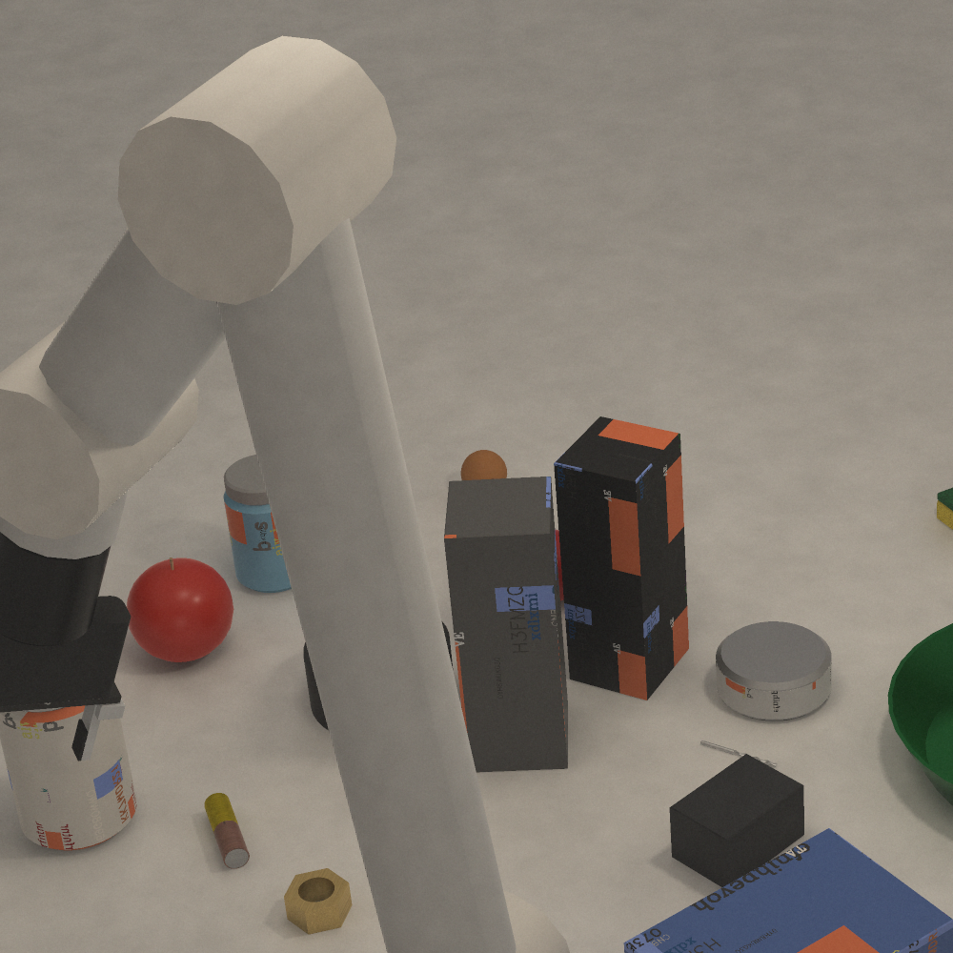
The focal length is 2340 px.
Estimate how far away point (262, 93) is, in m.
1.07
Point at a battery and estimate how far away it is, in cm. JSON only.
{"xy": [226, 830], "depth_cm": 162.6}
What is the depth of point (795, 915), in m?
1.42
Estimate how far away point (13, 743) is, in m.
1.60
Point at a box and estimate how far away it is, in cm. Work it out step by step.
Position in the image: (622, 556)
Edges: (616, 420), (627, 695)
Size in pixels = sqrt((627 - 616)**2 + (695 - 420)**2) = 275 px
Real size ~ 20.9 cm
Distance = focal length * real size / size in pixels = 2340 * 20.9 / 275 = 177.8 cm
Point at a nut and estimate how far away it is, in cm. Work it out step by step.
Position in the image: (314, 891)
Edges: (286, 908), (350, 894)
Size in pixels = sqrt((350 - 286)**2 + (908 - 894)**2) = 66 px
Real size ~ 4.4 cm
Distance = focal length * real size / size in pixels = 2340 * 4.4 / 66 = 156.0 cm
